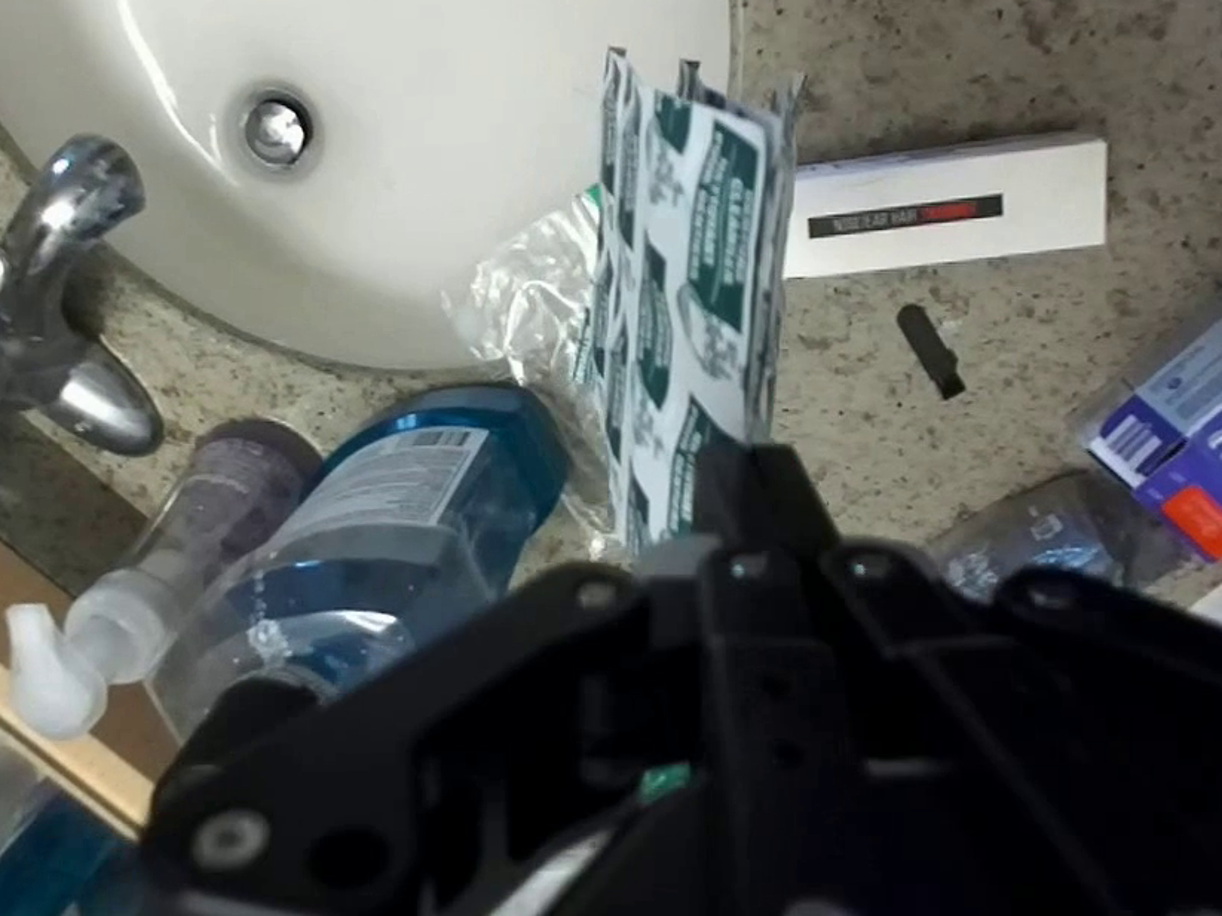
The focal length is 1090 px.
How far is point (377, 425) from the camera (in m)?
0.499
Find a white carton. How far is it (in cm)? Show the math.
Position in the image: (945, 210)
Opposite edges: (937, 149), (950, 261)
Span in the image = √((950 − 937)² + (261 − 149)²) = 113 px
Real span ≈ 4.5 cm
Distance = focal length × real span ÷ span in the image = 1090 × 4.5 ÷ 113 = 43.4 cm
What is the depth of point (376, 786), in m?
0.092
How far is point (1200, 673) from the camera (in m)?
0.106
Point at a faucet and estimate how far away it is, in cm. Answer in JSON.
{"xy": [33, 308], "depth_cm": 48.1}
